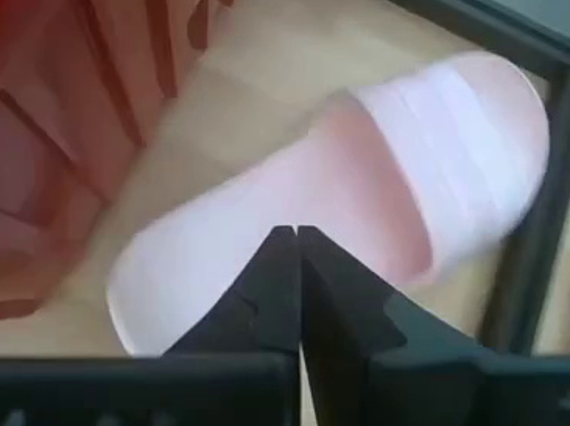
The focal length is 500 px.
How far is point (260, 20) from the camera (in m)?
0.301
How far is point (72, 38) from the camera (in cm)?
11.8
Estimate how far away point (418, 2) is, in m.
0.300
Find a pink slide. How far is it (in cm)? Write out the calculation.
Pixel: (411, 168)
Endpoints: (111, 276), (547, 134)
Span in pixels = √((547 − 111)² + (276 − 134)²) = 459 px
Physical span ≈ 22.1 cm
Depth = focal length × physical span / span in pixels = 500 × 22.1 / 459 = 24.1 cm
